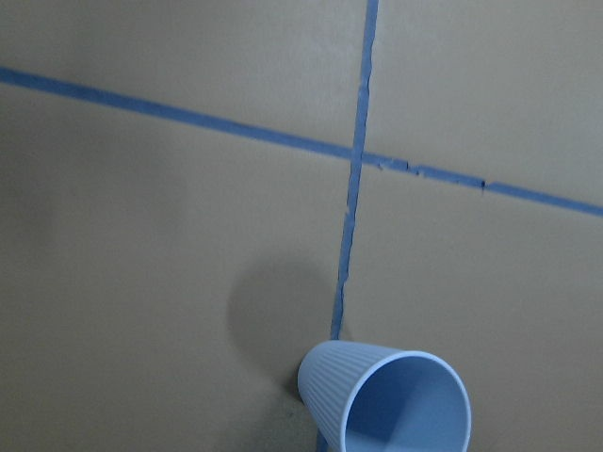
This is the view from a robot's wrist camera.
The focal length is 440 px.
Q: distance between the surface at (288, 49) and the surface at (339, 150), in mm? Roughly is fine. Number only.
87
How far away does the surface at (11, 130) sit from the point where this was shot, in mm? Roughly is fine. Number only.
278
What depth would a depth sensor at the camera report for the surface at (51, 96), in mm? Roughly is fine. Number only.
286
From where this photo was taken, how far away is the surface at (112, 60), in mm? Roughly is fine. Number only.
299
